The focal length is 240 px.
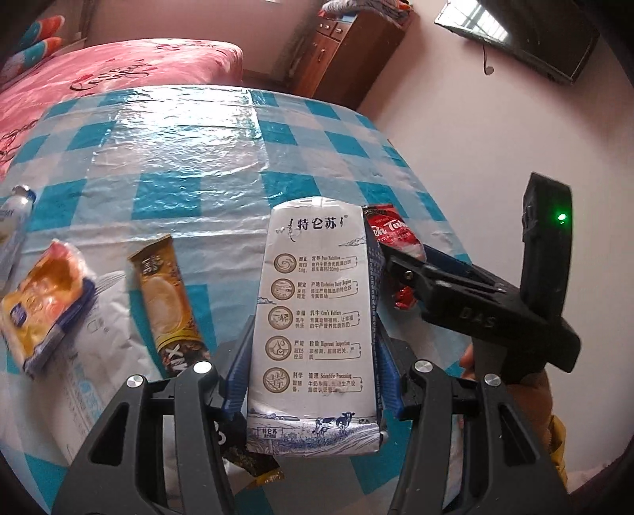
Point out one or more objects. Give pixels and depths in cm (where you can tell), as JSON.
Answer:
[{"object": "white milk carton", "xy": [315, 317], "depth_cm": 10.1}, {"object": "white plastic bag", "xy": [99, 337]}, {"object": "pink bed", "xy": [99, 75]}, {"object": "yellow snack packet", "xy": [44, 305]}, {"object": "red packet", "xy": [390, 232], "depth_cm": 18.9}, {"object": "small white bottle", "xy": [14, 226]}]

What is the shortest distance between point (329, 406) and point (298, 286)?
0.180ft

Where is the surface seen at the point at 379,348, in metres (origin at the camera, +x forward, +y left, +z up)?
(0.092, -0.027, -0.036)

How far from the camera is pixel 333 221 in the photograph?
130 mm

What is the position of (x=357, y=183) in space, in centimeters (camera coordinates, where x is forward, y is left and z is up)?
(27.1, -5.1, 8.8)

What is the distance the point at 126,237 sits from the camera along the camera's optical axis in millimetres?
133

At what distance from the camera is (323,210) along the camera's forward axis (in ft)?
0.45

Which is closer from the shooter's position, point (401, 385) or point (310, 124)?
point (401, 385)

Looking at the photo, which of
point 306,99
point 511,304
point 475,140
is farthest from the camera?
point 475,140

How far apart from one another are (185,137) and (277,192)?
123 millimetres

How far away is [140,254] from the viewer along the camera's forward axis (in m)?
0.12

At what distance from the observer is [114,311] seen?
9.2 cm

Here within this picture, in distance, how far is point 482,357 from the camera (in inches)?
4.97

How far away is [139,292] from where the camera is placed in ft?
0.39

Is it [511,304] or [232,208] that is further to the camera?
[232,208]

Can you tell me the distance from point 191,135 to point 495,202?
780mm

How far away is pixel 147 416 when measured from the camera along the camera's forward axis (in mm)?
52

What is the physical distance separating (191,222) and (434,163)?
91.1 centimetres
